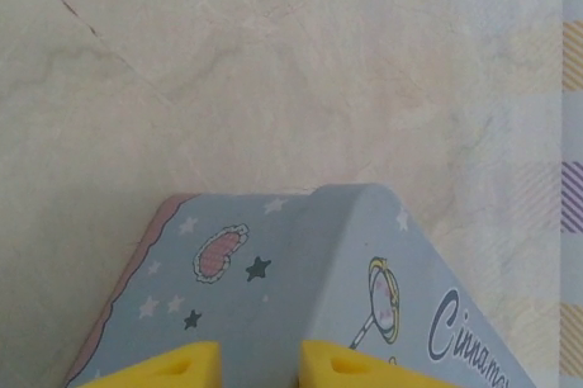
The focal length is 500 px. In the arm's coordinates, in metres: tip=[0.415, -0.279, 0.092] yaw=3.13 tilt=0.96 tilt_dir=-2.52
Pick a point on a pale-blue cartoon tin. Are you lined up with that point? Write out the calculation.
Pale-blue cartoon tin: pixel (351, 255)
Where the gripper would land if lowered straight down: (259, 367)
Gap right in the picture ≈ 0.018 m
Gap up in the picture ≈ 0.020 m
Picture right, in the arm's axes = (cos(yaw), sin(yaw)) = (cos(3.13), sin(3.13)) = (-1.000, 0.012)
Picture up, in the arm's axes = (-sin(yaw), cos(yaw)) = (-0.012, -1.000)
Move = gap right · picture right + gap up · picture up = 0.018 · (-1.000, 0.012) + 0.020 · (-0.012, -1.000) = (-0.018, -0.020) m
Goal = tip + move = (0.415, -0.279) + (-0.018, -0.020) = (0.397, -0.299) m
Length of the move = √((-0.018)² + (-0.020)²) = 0.027 m
Lined up (within 0.02 m)? 0.027 ≥ 0.02, so no
